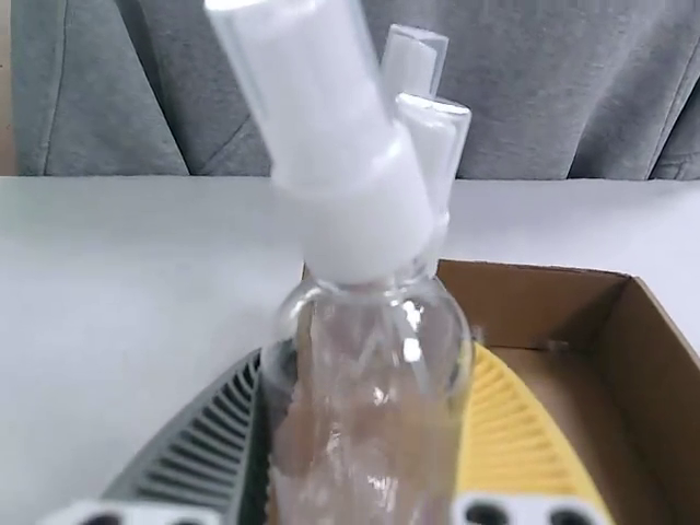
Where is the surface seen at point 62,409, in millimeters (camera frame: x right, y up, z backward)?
(-129, -65, -221)

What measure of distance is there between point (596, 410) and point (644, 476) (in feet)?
0.114

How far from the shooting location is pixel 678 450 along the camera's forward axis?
19.6cm

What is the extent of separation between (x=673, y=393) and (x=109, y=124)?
1.225ft

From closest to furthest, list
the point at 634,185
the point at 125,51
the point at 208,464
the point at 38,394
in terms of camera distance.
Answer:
the point at 208,464, the point at 38,394, the point at 125,51, the point at 634,185

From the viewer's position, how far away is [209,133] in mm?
368

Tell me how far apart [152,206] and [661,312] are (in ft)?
1.060

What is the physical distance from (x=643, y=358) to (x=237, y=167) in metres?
0.302

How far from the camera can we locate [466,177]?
434 mm

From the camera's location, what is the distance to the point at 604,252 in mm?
355

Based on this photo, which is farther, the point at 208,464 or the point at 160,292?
the point at 160,292

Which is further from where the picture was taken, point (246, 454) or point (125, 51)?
point (125, 51)

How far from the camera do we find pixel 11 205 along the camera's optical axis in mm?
353

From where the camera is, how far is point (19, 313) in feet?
0.882

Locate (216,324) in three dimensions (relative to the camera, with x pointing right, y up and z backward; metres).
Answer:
(-0.074, -0.033, -0.271)

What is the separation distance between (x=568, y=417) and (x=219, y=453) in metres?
0.193

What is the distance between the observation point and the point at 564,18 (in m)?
0.330

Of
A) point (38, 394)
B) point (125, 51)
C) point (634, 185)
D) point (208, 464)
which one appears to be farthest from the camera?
point (634, 185)

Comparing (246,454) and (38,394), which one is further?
(38,394)

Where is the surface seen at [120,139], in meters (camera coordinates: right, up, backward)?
(-0.170, 0.092, -0.366)

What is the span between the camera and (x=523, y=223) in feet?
1.252

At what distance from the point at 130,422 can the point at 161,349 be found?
0.145 feet

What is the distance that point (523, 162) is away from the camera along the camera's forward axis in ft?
1.378
